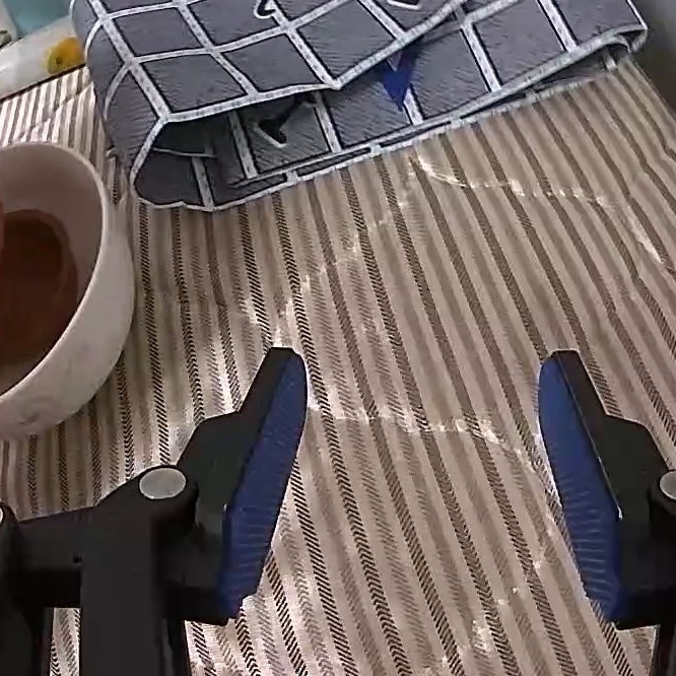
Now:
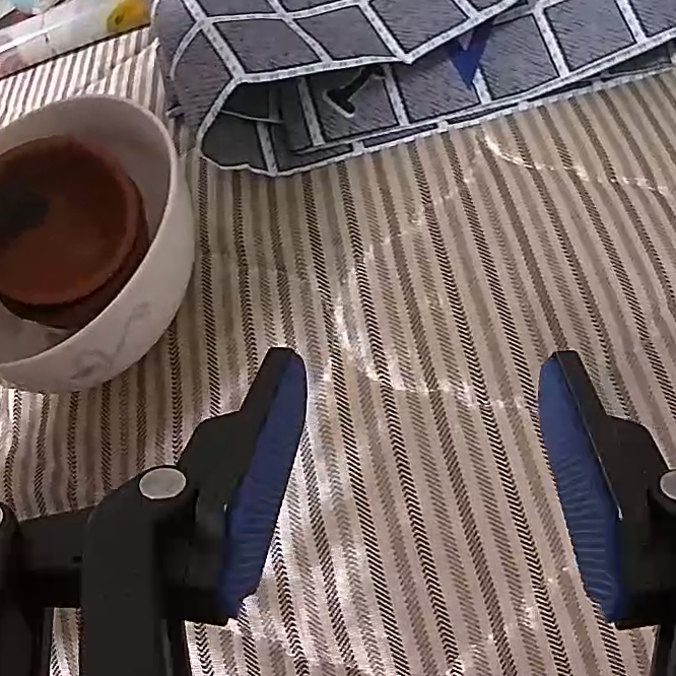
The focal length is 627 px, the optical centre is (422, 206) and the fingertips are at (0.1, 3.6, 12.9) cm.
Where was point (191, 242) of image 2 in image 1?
[130, 282]
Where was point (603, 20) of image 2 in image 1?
[533, 31]
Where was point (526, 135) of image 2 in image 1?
[459, 153]
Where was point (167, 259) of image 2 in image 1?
[106, 301]
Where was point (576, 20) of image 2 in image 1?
[505, 33]
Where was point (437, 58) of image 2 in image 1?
[367, 81]
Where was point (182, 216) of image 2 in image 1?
[118, 258]
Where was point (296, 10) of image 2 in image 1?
[224, 43]
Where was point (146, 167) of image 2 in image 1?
[76, 212]
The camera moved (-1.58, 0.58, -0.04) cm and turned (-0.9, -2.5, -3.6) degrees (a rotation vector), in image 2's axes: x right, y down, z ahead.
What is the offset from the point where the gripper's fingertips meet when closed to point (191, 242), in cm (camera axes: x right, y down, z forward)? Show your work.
Match in image 1: (130, 282)
Lens distortion: too large to triangulate
Depth by eye ~ 20.9 cm
Right of the camera ~ -8.1 cm
Down from the camera ~ 1.2 cm
Offset = (right, down, depth) - fingertips = (-8.1, 1.2, 20.9) - (0.1, 3.6, 12.9) = (-8.2, -2.4, 8.0) cm
Between the fingers? no
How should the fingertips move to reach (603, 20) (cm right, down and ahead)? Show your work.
Match in image 1: (533, 31)
Lens distortion: too large to triangulate
Depth by eye ~ 27.1 cm
Right of the camera ~ 8.3 cm
Down from the camera ~ -8.6 cm
Offset = (right, down, depth) - fingertips = (8.3, -8.6, 27.1) - (0.1, 3.6, 12.9) = (8.2, -12.2, 14.2) cm
Between the fingers? no
